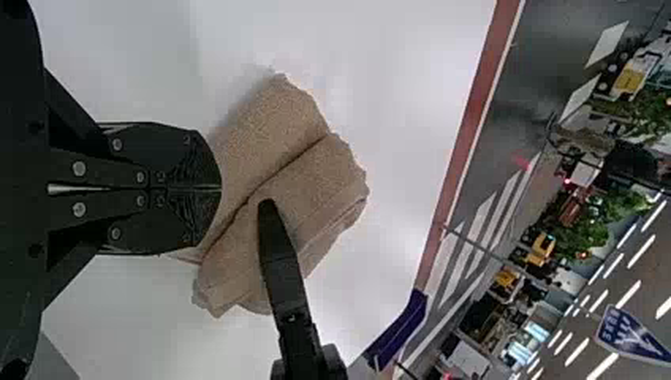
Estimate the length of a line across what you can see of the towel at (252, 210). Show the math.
Physical size ~ 16.6 cm
Edge pixels: (197, 271), (328, 128)
Size in pixels = sqrt((328 - 197)**2 + (271 - 128)**2) = 194 px
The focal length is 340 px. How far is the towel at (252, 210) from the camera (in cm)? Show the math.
Distance = focal length * physical size / size in pixels = 340 * 16.6 / 194 = 29.1 cm
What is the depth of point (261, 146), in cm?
27.4
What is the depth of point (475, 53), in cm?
51.3
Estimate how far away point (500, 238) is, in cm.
675.3
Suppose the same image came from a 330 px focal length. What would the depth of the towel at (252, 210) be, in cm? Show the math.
Distance = focal length * physical size / size in pixels = 330 * 16.6 / 194 = 28.2 cm
